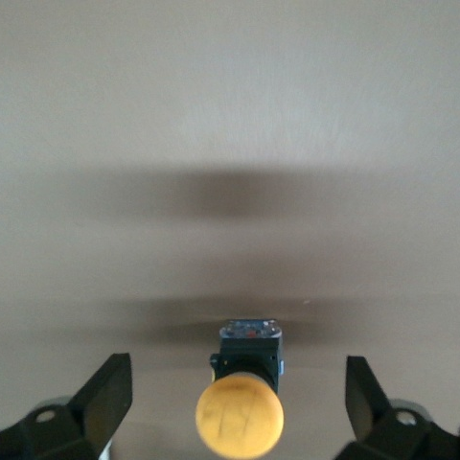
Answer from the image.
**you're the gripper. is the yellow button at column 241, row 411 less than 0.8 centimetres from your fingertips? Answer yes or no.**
No

